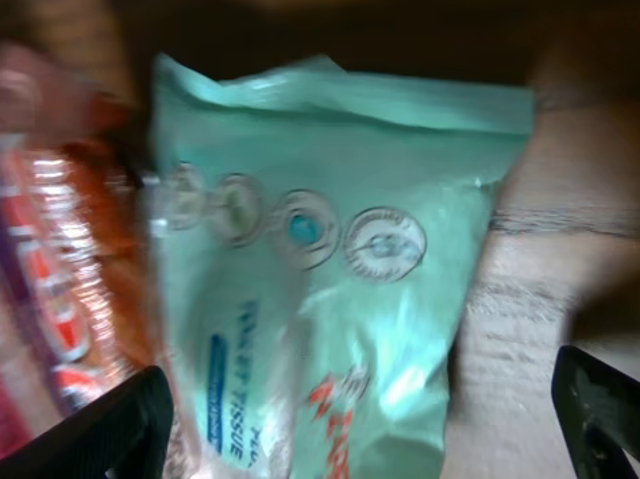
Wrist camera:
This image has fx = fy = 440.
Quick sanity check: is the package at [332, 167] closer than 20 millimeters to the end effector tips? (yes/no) no
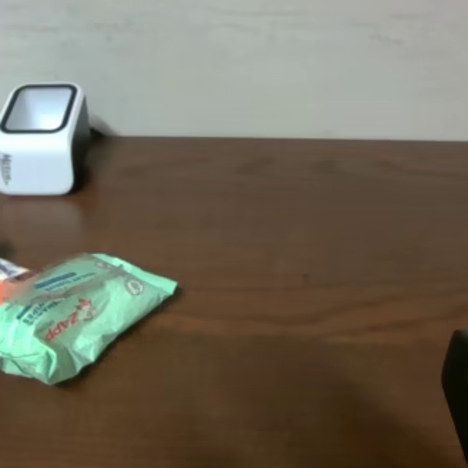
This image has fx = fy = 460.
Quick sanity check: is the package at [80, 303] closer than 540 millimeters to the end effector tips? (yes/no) yes
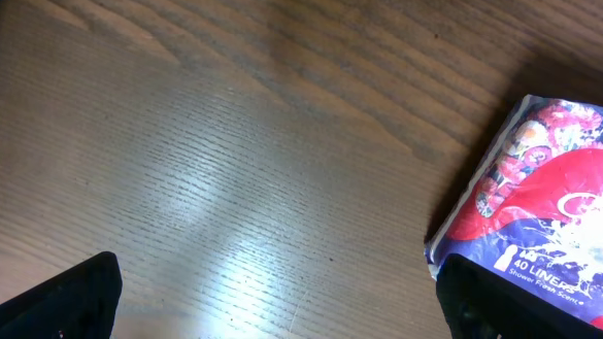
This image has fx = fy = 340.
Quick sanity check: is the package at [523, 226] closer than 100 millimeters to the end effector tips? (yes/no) no
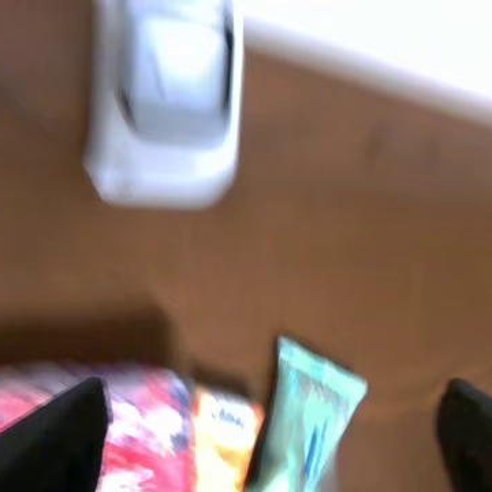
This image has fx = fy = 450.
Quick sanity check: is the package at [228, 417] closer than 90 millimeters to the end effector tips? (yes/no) no
